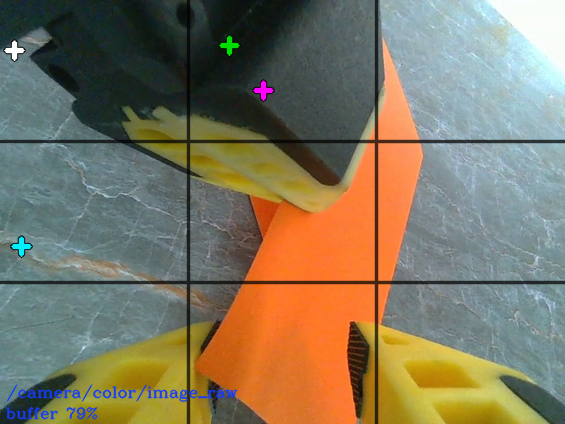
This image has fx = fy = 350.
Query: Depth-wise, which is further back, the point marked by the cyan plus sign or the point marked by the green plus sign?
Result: point marked by the cyan plus sign
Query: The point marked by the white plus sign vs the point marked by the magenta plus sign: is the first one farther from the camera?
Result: Yep.
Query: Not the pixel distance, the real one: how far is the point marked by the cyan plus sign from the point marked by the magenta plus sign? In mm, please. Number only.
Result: 115
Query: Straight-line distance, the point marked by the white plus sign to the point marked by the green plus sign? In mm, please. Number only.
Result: 148
